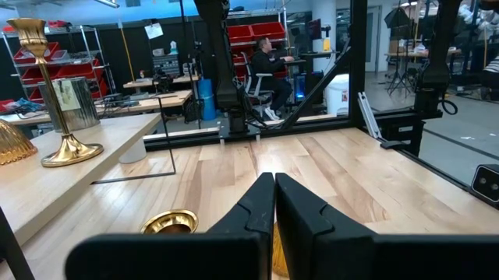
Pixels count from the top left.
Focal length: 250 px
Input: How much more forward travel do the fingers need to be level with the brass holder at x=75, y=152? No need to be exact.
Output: about 8 inches
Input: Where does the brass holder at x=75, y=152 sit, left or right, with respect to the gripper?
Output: left
